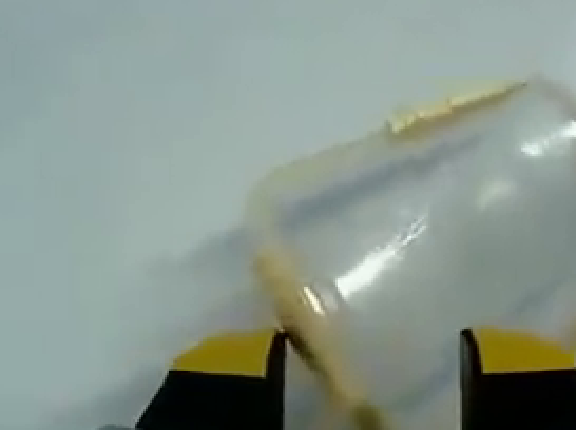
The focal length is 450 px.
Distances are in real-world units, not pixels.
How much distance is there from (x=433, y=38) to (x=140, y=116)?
195 mm

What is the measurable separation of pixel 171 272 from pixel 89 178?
2.30 inches

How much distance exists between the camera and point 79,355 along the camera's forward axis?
0.171 meters

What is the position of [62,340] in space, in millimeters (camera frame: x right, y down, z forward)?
(-100, 58, 171)

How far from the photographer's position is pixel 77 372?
16.9 centimetres

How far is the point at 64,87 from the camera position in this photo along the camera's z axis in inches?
8.14

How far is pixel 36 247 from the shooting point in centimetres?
18.1

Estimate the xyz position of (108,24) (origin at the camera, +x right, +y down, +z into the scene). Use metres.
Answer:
(-0.107, -0.099, 0.224)

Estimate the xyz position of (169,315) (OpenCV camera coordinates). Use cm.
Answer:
(-5.2, 4.4, 18.6)

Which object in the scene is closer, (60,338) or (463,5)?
(60,338)

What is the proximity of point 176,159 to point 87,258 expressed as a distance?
6.4 centimetres

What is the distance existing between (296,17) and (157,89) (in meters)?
0.097

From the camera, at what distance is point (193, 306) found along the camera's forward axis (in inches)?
7.47

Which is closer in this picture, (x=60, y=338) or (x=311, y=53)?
(x=60, y=338)

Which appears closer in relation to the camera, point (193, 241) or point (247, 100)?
point (193, 241)

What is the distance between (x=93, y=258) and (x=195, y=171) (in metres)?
0.064

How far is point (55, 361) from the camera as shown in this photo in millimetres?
168

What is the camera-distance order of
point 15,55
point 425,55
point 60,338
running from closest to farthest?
point 60,338 → point 15,55 → point 425,55

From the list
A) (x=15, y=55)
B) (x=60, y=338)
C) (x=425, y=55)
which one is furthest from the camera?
(x=425, y=55)

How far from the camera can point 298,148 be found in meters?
0.223

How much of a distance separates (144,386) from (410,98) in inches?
8.27

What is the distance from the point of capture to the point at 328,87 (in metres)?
0.239

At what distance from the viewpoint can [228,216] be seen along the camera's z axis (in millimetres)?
206
